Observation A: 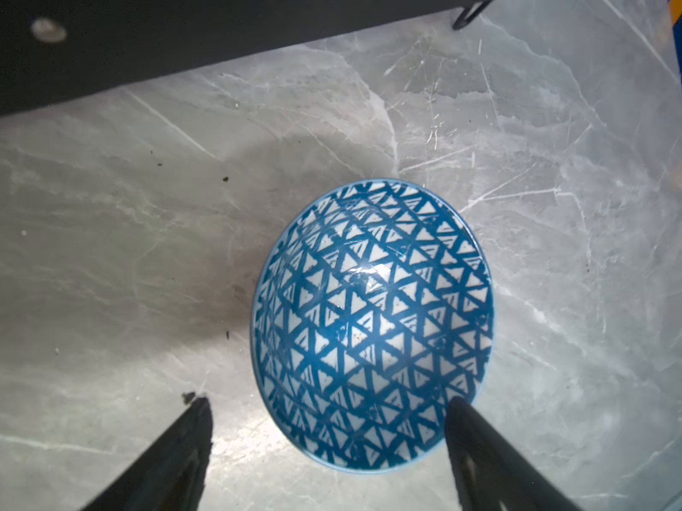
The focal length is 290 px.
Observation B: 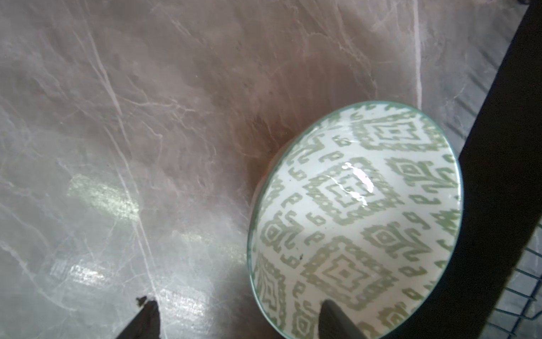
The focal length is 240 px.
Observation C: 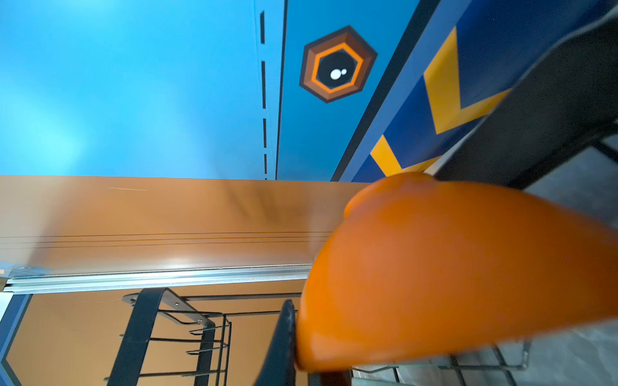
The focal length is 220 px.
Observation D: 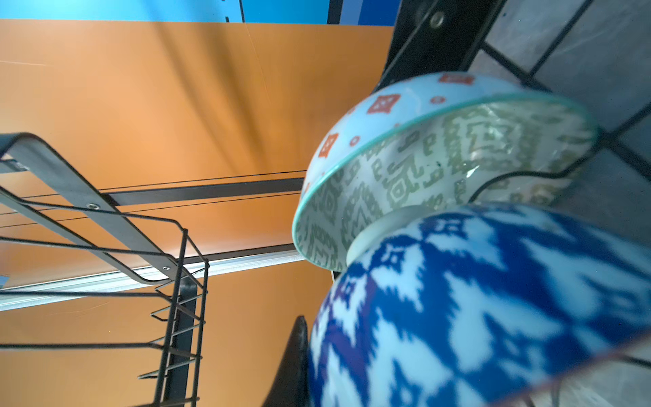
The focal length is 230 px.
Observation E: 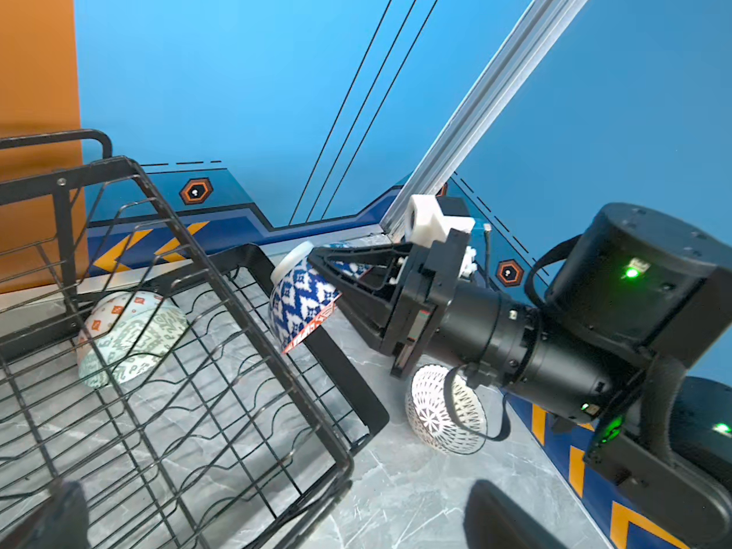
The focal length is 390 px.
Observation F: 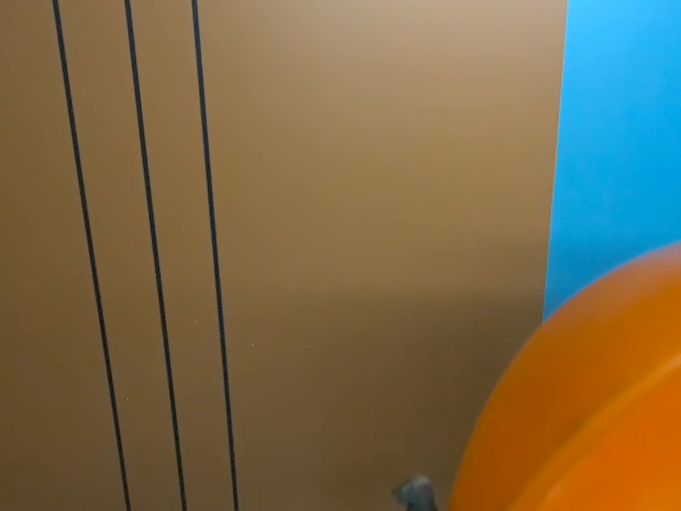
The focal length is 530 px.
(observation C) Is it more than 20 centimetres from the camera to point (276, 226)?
Yes.
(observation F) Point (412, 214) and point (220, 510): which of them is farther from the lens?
Point (220, 510).
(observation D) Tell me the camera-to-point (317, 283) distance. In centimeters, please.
70.1 centimetres.
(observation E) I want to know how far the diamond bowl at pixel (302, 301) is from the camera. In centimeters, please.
30.0 centimetres.
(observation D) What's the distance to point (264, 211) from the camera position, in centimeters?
46.6 centimetres.
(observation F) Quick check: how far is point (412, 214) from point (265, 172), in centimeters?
8.8 centimetres.
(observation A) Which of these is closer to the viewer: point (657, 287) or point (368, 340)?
Point (368, 340).
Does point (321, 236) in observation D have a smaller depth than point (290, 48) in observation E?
Yes.
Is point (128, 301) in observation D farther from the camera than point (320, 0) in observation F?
Yes.
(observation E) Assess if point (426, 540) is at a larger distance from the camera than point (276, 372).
Yes.
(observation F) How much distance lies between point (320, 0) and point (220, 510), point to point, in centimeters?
32.2 centimetres.
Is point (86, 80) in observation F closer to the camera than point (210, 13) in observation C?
No.
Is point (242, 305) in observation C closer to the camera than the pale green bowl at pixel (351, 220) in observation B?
No.
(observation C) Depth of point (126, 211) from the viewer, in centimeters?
30.1 centimetres.
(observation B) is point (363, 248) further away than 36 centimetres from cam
No.
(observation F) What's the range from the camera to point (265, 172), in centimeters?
32.4 centimetres.
